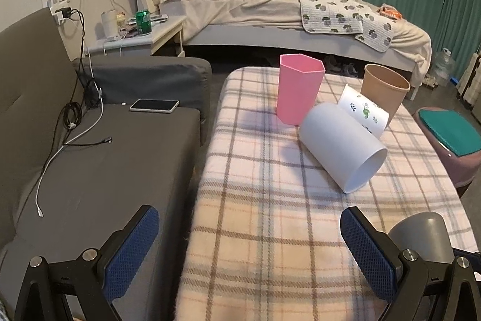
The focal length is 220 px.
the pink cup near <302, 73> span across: 56 mm
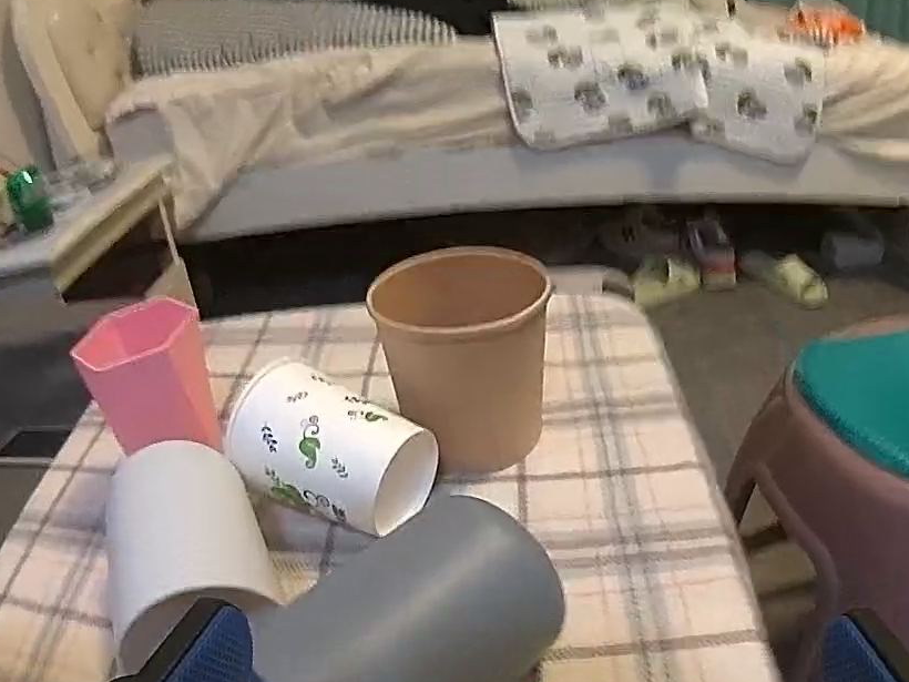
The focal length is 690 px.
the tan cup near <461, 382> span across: 73 mm
